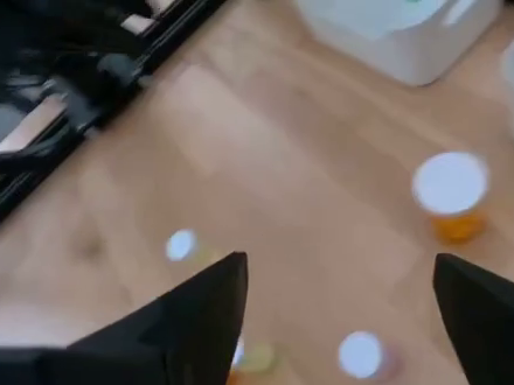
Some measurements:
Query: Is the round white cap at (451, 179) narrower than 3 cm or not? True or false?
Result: false
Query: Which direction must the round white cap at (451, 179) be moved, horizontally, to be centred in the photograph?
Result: left
